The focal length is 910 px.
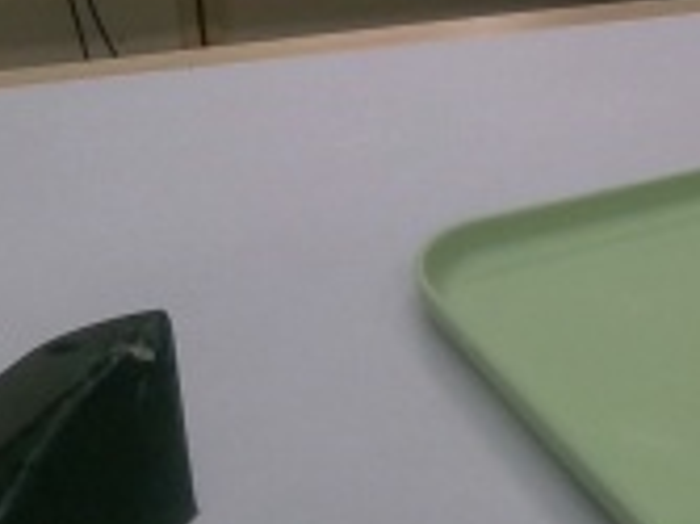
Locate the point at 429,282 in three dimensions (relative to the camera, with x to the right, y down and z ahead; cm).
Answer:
(2.5, 0.6, 27.8)

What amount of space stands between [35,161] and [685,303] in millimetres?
259

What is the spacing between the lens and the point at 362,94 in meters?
0.444

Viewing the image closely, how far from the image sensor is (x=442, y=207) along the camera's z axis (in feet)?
1.119

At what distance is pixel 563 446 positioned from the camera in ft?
0.704

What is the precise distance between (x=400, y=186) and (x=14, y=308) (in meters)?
0.141

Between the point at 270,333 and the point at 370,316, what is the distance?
30 mm

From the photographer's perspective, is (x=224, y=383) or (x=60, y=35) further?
(x=60, y=35)

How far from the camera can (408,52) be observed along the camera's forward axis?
49.7 centimetres

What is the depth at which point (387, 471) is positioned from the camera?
22.3 centimetres

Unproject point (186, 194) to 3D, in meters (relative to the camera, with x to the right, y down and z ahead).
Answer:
(-0.059, -0.025, 0.357)

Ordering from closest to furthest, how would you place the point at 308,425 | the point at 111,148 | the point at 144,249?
the point at 308,425 < the point at 144,249 < the point at 111,148

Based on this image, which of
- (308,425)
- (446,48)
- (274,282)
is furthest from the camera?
(446,48)

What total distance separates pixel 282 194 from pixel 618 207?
12.6 centimetres

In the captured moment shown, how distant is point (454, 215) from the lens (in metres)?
0.334

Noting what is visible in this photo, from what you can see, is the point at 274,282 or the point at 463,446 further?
the point at 274,282

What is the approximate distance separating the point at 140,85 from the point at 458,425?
281mm

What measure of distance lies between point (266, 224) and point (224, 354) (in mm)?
77

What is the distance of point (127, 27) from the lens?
1566mm

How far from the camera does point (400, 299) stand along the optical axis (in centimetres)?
28.8

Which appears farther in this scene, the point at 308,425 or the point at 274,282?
the point at 274,282

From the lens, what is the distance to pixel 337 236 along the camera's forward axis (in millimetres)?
325

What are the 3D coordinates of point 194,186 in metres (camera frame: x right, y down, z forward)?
(-0.057, -0.028, 0.364)
